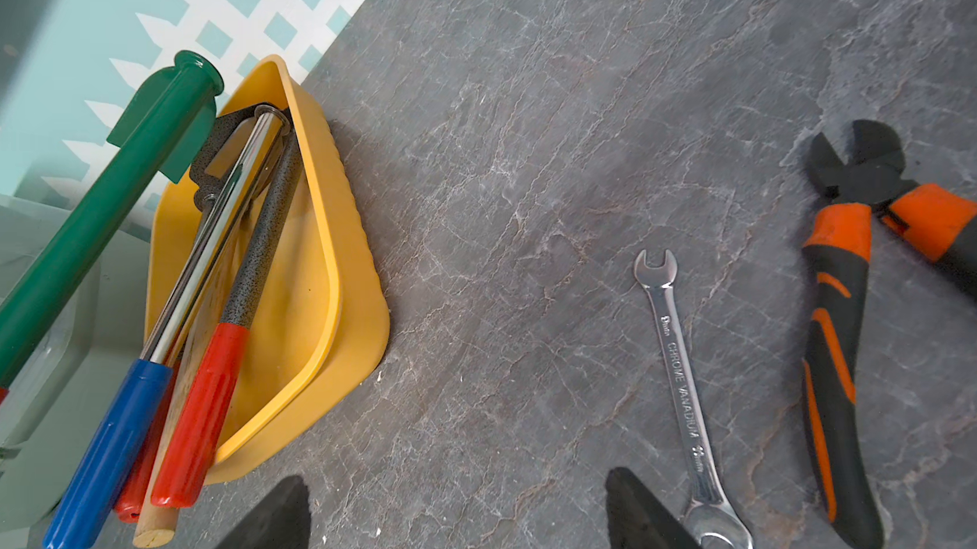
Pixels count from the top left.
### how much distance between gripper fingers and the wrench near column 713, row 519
5 in

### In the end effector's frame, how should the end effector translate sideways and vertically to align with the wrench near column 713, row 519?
4 in to the right and 3 in down

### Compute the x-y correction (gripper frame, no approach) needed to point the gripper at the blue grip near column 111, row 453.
9 in to the left and 5 in down

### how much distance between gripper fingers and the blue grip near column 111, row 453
11 in

